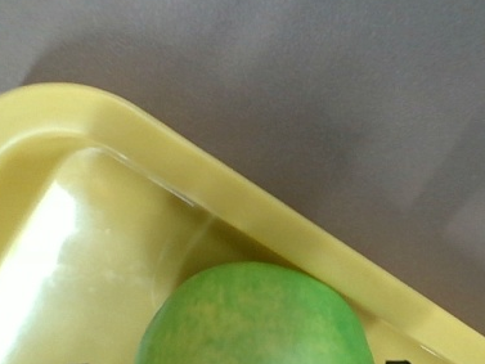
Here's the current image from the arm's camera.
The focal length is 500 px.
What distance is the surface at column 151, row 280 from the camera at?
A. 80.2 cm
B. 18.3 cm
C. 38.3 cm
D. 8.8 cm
B
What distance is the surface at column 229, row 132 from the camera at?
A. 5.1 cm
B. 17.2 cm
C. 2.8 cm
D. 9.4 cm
B
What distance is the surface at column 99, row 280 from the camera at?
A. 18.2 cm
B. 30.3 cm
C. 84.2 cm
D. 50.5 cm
A
